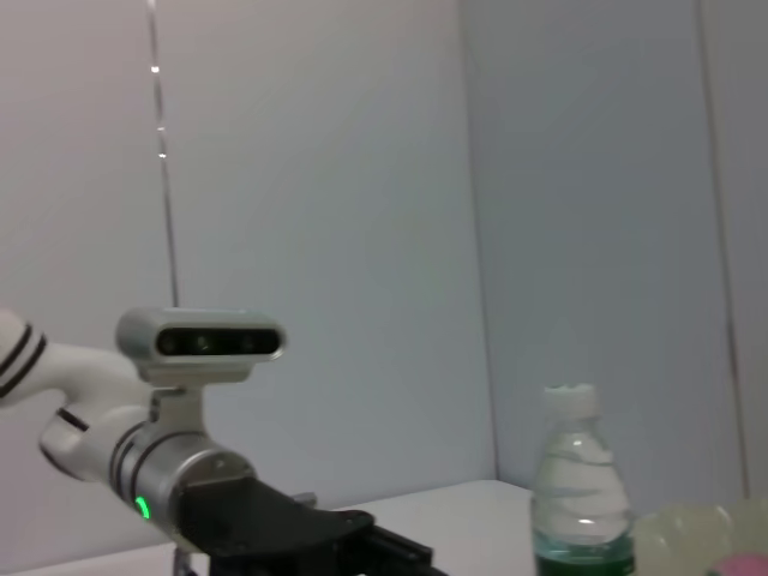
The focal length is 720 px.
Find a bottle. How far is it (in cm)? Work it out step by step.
Position in the image: (582, 516)
Endpoints: (535, 481), (619, 479)
Apparent size = √((619 − 535)² + (481 − 479)²) = 84 px
Real size ≈ 4.8 cm
Distance = focal length × real size / apparent size = 720 × 4.8 / 84 = 41.1 cm
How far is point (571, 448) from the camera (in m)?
0.425
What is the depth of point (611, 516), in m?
0.414
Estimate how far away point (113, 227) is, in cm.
78.7
